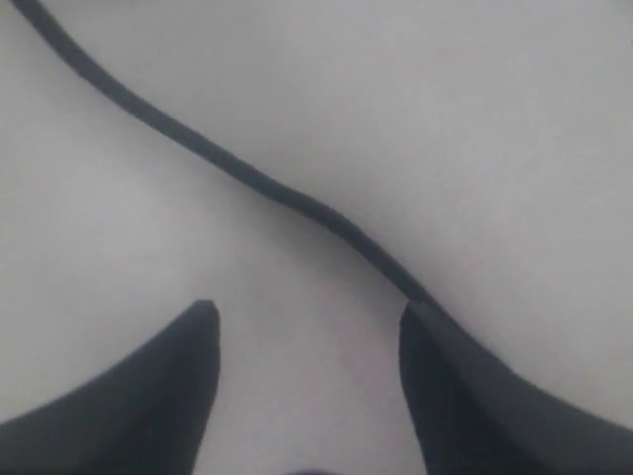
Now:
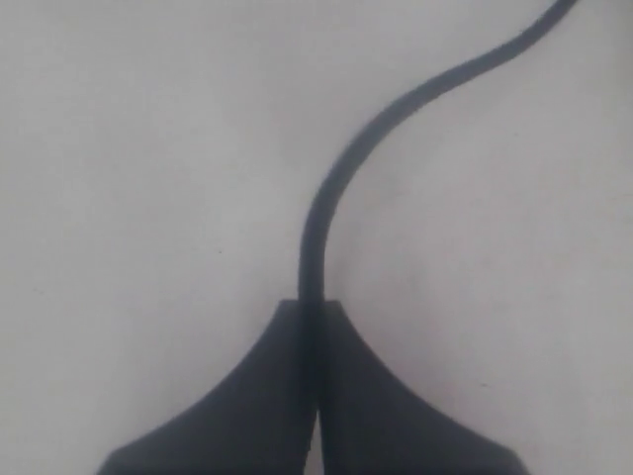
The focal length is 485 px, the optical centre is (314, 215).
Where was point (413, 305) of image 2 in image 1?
out of view
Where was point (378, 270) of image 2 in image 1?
out of view
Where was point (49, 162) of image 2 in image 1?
out of view
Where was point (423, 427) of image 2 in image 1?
on the gripper
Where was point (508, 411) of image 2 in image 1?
out of view
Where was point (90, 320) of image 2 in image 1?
out of view
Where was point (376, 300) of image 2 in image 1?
out of view
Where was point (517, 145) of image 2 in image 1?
out of view
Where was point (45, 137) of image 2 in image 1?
out of view
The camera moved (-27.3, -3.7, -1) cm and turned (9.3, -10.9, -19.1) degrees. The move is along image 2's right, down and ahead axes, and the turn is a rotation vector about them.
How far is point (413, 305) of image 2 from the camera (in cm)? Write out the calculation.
Match in image 1: out of view, so can't triangulate
Depth: about 20.4 cm
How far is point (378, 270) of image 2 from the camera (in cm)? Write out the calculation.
Match in image 1: out of view, so can't triangulate
Depth: about 20.8 cm
